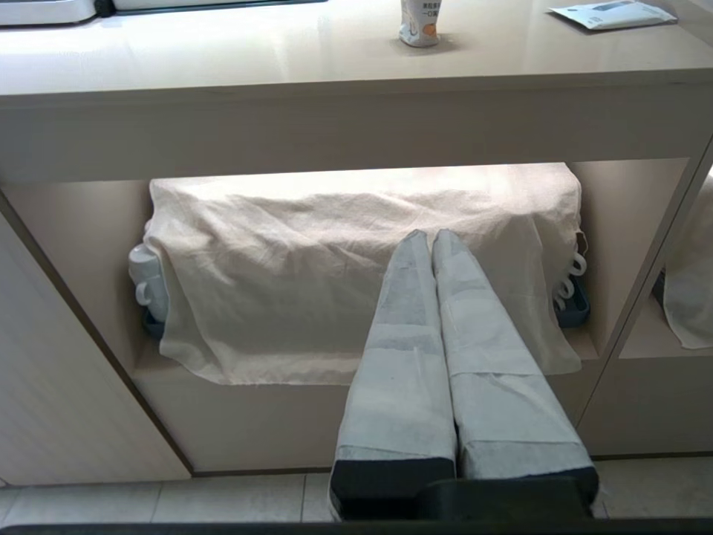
quick check: pixel (609,290) or pixel (296,48) closer to cam? Answer: Pixel (296,48) is nearer.
how much behind pixel (596,250) is pixel (669,449)
In cm, please. Answer: 24.5 centimeters farther.
What distance separates pixel (478,68) from the camera (cm)? Answer: Maybe 48.0 centimeters.
Find the depth of pixel (6,47). In cm, please. Answer: It's roughly 61.4 centimeters from the lens.
Please estimate how far pixel (596,250) lies from pixel (669,449). In cm, please. Answer: roughly 58.8 centimeters
Camera-to-pixel (589,113) range (cm)? Answer: 49.0 centimeters from the camera.
how far between pixel (296,48) and pixel (609,290)
In cm, please. Answer: Best guess: 58.5 centimeters.
Determine the distance from pixel (478,68) to pixel (6,47). In cm, please. Answer: The distance is about 56.8 centimeters.
